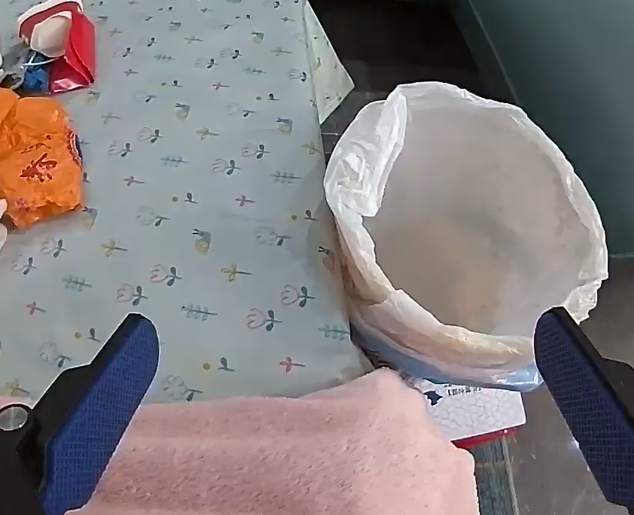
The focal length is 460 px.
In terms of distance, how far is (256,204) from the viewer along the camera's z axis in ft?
1.216

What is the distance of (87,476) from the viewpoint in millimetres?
75

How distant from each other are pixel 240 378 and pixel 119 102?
28.2 cm

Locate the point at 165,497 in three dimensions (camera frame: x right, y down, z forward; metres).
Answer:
(-0.077, 0.123, 0.207)

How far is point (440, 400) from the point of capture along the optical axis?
0.552 m

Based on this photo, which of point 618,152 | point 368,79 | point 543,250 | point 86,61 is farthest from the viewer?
point 368,79

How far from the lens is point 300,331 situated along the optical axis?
0.327m

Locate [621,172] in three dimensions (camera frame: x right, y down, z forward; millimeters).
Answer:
(417, -104, 537)

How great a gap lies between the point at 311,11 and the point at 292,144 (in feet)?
0.908

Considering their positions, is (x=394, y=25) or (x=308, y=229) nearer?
(x=308, y=229)

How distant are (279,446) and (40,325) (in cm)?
20.1

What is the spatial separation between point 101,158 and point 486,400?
518mm

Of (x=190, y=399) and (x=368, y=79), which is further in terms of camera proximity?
(x=368, y=79)

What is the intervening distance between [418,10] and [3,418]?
1446 millimetres

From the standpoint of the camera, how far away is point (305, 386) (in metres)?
0.309

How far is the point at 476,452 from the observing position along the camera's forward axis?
716 millimetres

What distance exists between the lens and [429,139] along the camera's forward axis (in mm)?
447

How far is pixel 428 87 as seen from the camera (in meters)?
0.393

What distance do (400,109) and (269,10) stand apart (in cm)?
23.6

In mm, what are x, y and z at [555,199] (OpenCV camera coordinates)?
(235, -52, 419)

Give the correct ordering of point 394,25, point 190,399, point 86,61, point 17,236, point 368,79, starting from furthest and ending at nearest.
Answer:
point 394,25, point 368,79, point 86,61, point 17,236, point 190,399

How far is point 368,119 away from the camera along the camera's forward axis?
1.202 feet

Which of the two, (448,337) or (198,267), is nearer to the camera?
(448,337)
